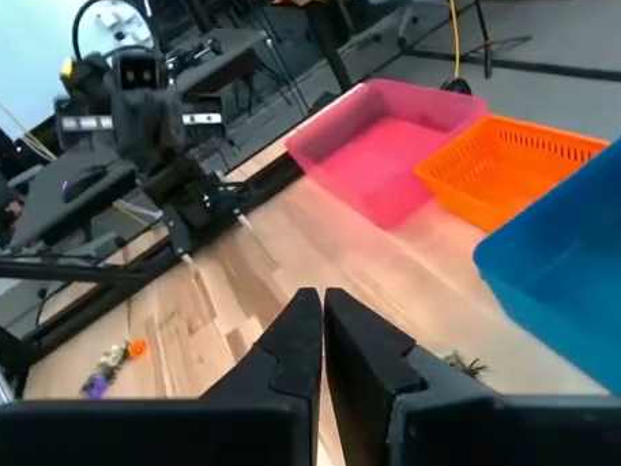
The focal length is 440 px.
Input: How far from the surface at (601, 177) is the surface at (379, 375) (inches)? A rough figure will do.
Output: I get 16 in.
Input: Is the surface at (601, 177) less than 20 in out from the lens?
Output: yes
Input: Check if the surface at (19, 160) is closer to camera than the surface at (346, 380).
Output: no
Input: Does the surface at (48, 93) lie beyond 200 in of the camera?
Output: no
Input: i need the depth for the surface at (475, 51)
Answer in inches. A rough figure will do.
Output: 105 in, roughly.
